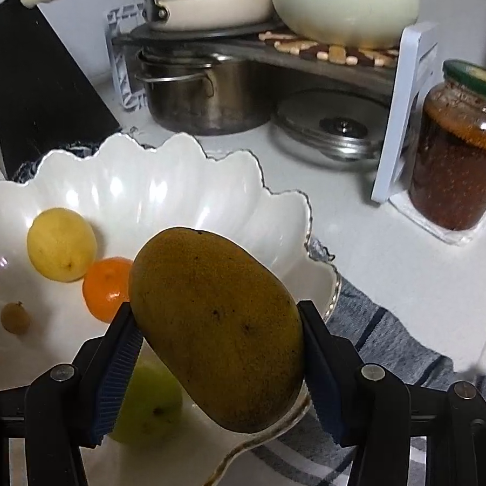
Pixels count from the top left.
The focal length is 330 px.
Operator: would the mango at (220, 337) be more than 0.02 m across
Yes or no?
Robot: yes
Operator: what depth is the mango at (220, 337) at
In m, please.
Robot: 0.091 m
